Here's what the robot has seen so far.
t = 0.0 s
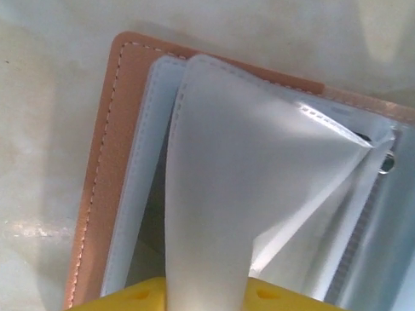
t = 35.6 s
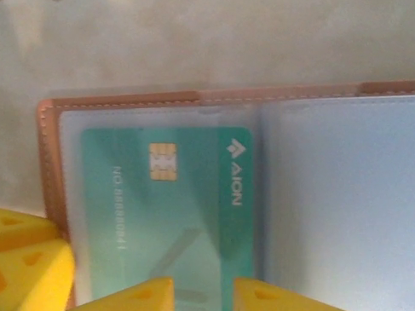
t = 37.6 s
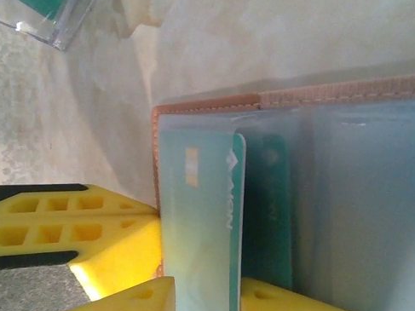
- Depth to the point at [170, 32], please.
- I'd say 127 mm.
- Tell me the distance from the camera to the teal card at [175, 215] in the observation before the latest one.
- Estimated at 100 mm.
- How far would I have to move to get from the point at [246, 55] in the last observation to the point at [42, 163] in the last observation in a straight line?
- Somewhere around 237 mm.
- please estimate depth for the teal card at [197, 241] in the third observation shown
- 97 mm.
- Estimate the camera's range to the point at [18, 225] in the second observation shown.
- It's about 106 mm away.
